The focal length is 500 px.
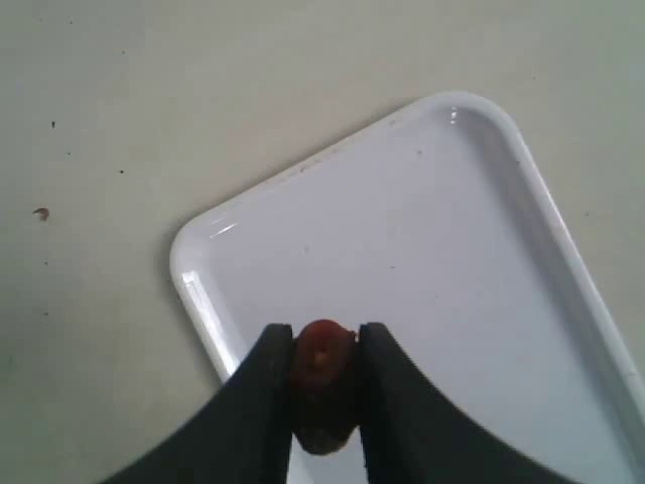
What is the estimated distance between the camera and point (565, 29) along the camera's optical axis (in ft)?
0.677

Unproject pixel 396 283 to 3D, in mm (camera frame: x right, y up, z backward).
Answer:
(38, -30, -247)

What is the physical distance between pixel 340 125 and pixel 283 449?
0.172 m

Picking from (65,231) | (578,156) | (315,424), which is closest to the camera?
(315,424)

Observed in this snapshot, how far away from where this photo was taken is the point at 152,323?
302 mm

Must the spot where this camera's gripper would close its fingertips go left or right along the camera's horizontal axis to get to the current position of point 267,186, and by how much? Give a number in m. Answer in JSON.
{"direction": "left", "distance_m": 0.029}

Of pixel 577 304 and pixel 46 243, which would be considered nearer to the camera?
pixel 577 304

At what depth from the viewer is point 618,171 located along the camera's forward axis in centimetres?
21.0

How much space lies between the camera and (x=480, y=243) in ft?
0.757

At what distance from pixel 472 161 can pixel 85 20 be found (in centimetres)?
22.5

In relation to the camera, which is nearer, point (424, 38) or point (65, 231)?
point (424, 38)

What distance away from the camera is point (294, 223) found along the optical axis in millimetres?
257

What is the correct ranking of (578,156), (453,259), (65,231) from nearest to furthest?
(578,156) < (453,259) < (65,231)

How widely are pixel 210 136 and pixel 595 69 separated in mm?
183

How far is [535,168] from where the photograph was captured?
0.215 metres

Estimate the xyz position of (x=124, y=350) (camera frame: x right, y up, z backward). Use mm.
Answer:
(-122, -80, -312)

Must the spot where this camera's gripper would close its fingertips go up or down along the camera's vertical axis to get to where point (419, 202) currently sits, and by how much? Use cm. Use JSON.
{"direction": "up", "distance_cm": 4.3}

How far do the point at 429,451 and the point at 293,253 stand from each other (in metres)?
0.196

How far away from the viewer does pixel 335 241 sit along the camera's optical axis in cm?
25.2

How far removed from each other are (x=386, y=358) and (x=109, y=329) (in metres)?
0.264

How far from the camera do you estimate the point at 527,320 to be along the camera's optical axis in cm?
23.1

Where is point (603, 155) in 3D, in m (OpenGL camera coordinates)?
(0.118, 0.028, -0.210)

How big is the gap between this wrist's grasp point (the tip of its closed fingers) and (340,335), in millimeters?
15

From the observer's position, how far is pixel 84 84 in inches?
11.36

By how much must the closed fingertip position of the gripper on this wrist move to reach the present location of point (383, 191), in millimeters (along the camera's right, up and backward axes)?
(29, 49, -120)

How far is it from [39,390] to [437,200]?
29.7 cm

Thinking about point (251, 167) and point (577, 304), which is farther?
point (251, 167)
